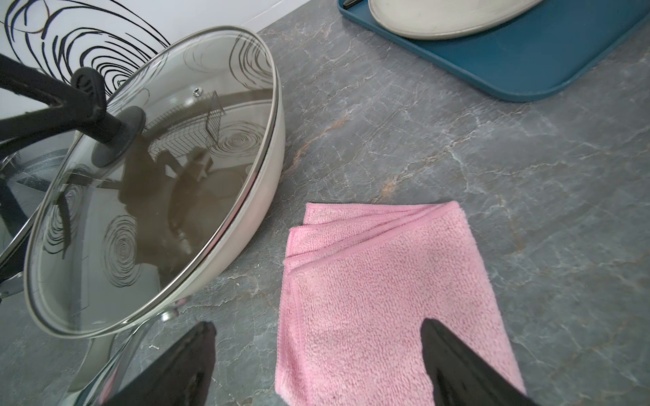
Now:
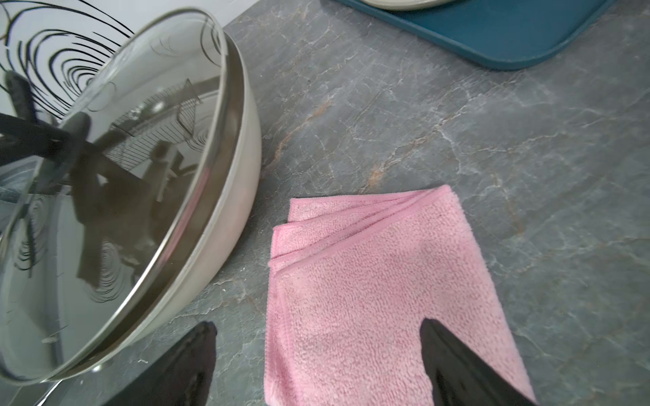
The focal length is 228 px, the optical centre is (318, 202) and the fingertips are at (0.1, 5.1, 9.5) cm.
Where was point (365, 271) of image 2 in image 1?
[376, 275]
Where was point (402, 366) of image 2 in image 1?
[407, 363]
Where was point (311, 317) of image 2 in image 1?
[323, 314]
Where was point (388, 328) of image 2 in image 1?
[395, 327]
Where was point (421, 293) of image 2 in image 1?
[427, 298]
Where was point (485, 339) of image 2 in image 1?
[485, 342]
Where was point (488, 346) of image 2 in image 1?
[487, 349]
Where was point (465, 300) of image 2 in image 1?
[468, 306]
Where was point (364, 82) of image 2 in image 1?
[381, 101]
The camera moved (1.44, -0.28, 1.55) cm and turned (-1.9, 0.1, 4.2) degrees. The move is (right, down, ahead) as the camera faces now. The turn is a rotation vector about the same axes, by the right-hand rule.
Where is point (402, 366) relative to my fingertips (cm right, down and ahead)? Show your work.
Same point in image 1: (407, 363)
Lens distortion: small
Without the rotation = (407, 363) rotated by (1.9, -0.1, -4.2) degrees = (416, 345)
Shift in y = 345 - 366 = -21 px
Pixels from centre = 345 - 202 = 143 px
Depth = (focal length * move down - pixels from centre * move ahead) / shift = (228 * (-0.28) - 143 * 1.55) / (-21) = (-63.84 - 221.65) / (-21) = -285.49 / (-21) = 13.6 cm
Right of the camera: about 5.0 cm
Down from the camera: about 9.2 cm
From the fingertips = (right, down, depth) - fingertips = (5.0, 9.2, 13.6) - (0.1, 5.1, 9.5) = (4.9, 4.1, 4.1) cm
Between the fingers? no
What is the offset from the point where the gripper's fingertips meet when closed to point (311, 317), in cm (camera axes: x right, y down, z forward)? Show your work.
Same point in image 1: (323, 314)
Lens distortion: small
Without the rotation = (323, 314) rotated by (1.9, -0.1, -4.2) degrees = (330, 304)
Shift in x = 330 - 311 = 19 px
Pixels from centre = 330 - 318 = 12 px
Depth = (focal length * move right - pixels from centre * move ahead) / shift = (228 * 1.44 - 12 * 1.55) / 19 = (328.32 - 18.6) / 19 = 309.72 / 19 = 16.3 cm
Right of the camera: about -0.5 cm
Down from the camera: about 7.7 cm
From the fingertips = (right, down, depth) - fingertips = (-0.5, 7.7, 16.3) - (0.1, 5.1, 9.5) = (-0.6, 2.6, 6.8) cm
Between the fingers? no
